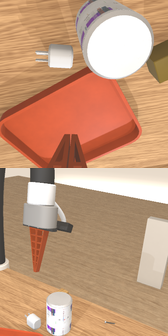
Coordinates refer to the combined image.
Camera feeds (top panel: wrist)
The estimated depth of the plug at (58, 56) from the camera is 259 millimeters.
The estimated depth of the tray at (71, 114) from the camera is 363 millimeters.
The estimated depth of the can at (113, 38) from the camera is 178 millimeters.
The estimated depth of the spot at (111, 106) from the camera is 363 millimeters.
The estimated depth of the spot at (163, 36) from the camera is 301 millimeters.
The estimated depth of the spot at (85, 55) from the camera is 186 millimeters.
